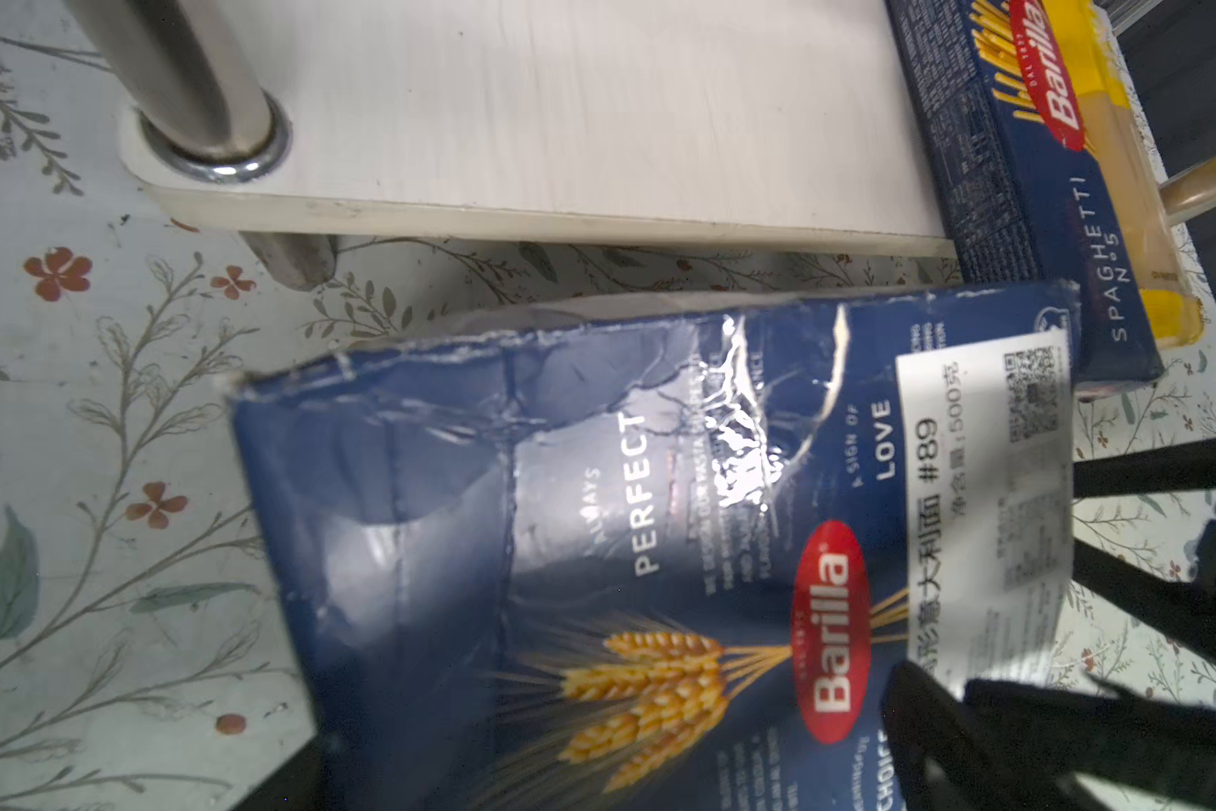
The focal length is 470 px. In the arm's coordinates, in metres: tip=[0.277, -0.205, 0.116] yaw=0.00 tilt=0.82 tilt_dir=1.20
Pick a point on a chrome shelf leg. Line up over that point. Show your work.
Chrome shelf leg: at (191, 79)
Going straight down, the gripper lands at: (649, 693)
Offset right in the picture ≈ -0.101 m
Offset up in the picture ≈ 0.118 m
Picture right, in the arm's axes = (cos(yaw), sin(yaw)) = (cos(0.00), sin(0.00)) = (1.000, 0.000)
Picture up, in the arm's axes = (-sin(yaw), cos(yaw)) = (0.000, 1.000)
Move = offset right × picture right + offset up × picture up = -0.101 × (1.000, 0.000) + 0.118 × (0.000, 1.000) = (-0.101, 0.118) m
New position = tip + move = (0.277, -0.205) + (-0.101, 0.118) = (0.176, -0.087) m
Distance to move = √((-0.101)² + 0.118²) = 0.155 m
Lined up already (within 0.02 m)? 0.155 ≥ 0.02, so no
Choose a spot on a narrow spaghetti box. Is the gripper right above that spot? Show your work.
Narrow spaghetti box: at (1057, 218)
Going straight down, the gripper lands at: (649, 693)
Offset right in the picture ≈ 0.178 m
Offset up in the picture ≈ 0.149 m
Picture right, in the arm's axes = (cos(yaw), sin(yaw)) = (cos(0.00), sin(0.00)) = (1.000, 0.000)
Picture up, in the arm's axes = (-sin(yaw), cos(yaw)) = (0.000, 1.000)
Move = offset right × picture right + offset up × picture up = 0.178 × (1.000, 0.000) + 0.149 × (0.000, 1.000) = (0.178, 0.149) m
New position = tip + move = (0.277, -0.205) + (0.178, 0.149) = (0.455, -0.056) m
Distance to move = √(0.178² + 0.149²) = 0.232 m
Lined up (within 0.02 m)? 0.232 ≥ 0.02, so no
